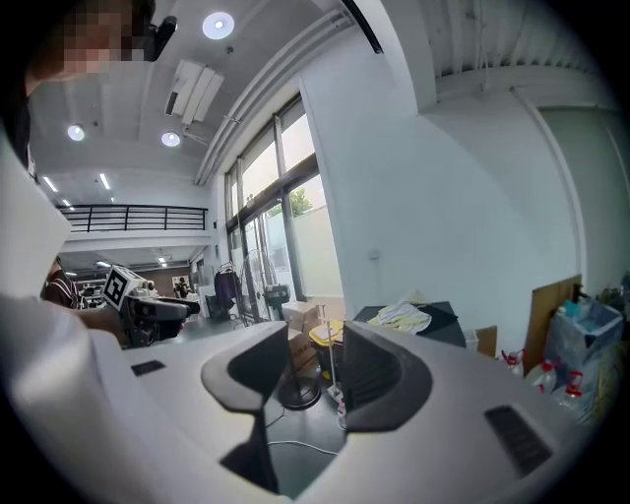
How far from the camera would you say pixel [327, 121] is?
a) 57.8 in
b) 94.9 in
a) 57.8 in

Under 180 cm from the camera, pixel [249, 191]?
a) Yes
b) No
b) No

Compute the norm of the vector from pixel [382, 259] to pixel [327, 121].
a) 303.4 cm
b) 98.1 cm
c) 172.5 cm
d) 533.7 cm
c) 172.5 cm

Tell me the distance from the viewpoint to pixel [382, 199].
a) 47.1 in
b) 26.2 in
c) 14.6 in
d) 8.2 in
a) 47.1 in

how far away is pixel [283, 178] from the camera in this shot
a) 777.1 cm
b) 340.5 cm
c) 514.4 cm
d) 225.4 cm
d) 225.4 cm

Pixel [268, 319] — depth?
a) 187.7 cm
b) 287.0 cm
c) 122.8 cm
b) 287.0 cm

